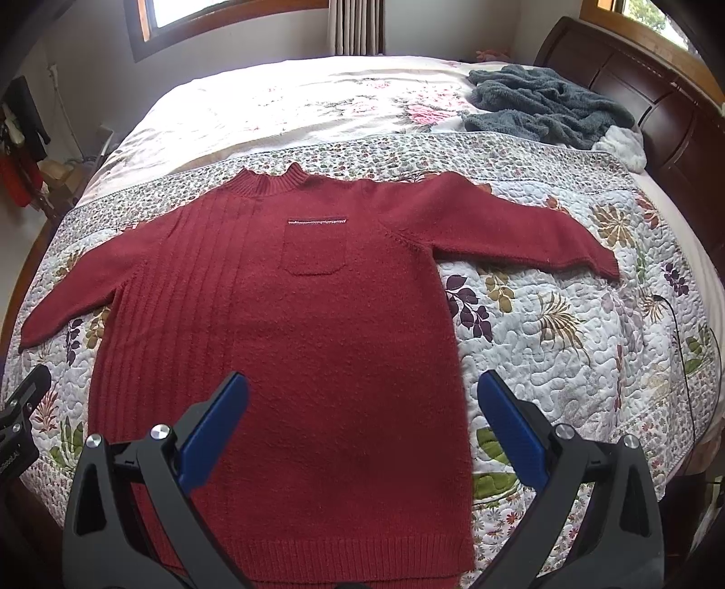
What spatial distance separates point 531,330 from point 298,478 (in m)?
0.31

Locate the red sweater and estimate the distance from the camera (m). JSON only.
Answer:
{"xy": [290, 345], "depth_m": 0.287}

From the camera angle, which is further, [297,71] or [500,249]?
[297,71]

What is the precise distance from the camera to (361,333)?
297 mm

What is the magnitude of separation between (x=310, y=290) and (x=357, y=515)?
0.829 feet

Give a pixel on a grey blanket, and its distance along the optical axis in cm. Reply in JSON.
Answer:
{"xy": [544, 104], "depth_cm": 57.4}

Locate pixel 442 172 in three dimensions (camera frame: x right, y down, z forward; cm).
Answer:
(12.6, -19.9, 40.1)

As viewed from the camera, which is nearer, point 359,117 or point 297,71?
point 359,117

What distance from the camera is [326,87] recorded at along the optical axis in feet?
2.38

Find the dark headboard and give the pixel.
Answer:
[680,118]

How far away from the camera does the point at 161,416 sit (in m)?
0.23

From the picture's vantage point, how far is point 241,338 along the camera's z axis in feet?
0.94

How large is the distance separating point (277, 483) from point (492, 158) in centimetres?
64.6

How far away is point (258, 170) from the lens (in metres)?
0.48

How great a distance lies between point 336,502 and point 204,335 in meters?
0.23

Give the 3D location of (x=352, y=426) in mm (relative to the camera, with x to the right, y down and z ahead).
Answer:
(-11, 125, 250)

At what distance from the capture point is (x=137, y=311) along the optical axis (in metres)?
0.29

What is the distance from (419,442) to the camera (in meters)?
0.24

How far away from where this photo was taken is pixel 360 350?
0.29m

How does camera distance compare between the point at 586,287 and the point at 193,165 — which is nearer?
the point at 586,287
